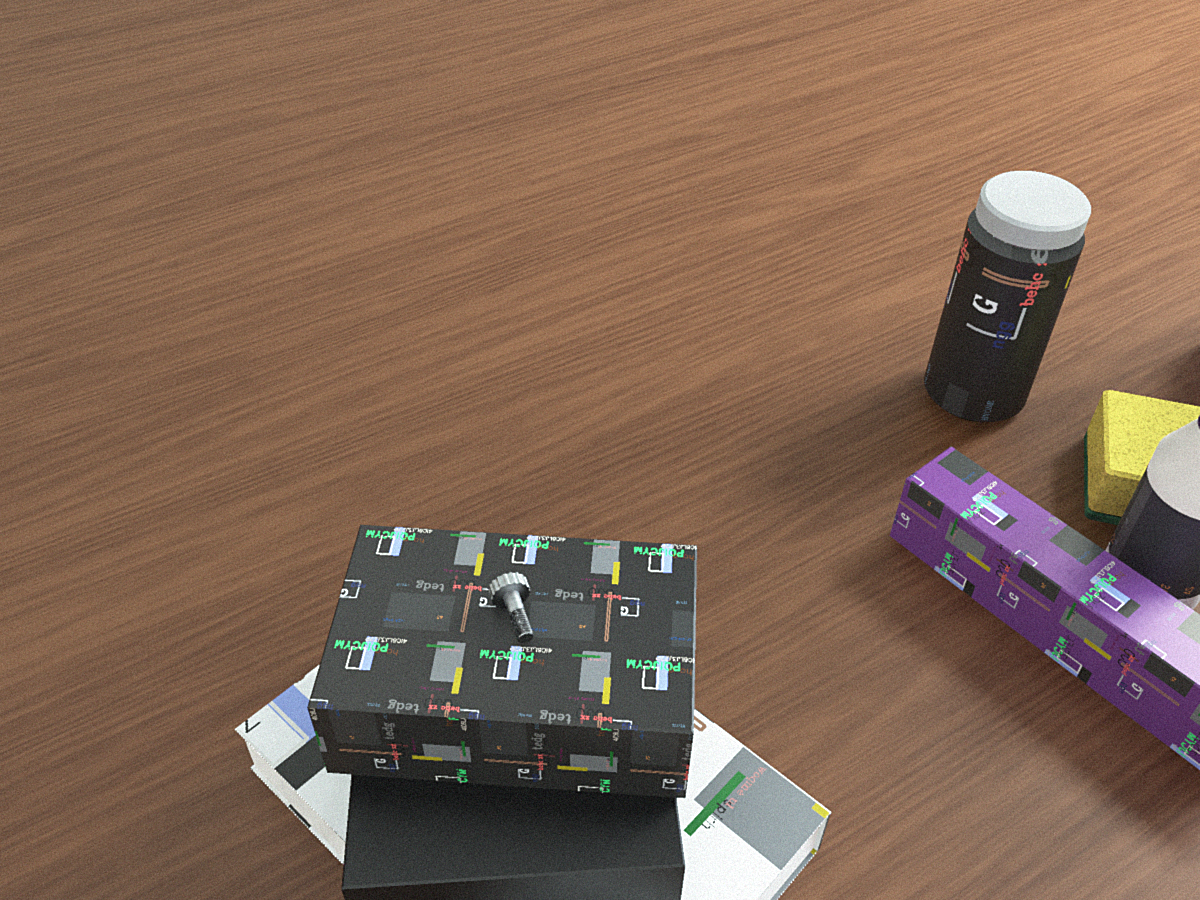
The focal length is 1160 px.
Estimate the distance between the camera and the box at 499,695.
39.4cm
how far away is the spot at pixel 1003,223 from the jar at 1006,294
4.0cm
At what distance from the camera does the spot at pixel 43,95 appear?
94.6cm
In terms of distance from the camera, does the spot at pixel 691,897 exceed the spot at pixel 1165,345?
Nope
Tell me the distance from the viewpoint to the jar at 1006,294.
61.2cm
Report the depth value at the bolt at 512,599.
41.0cm
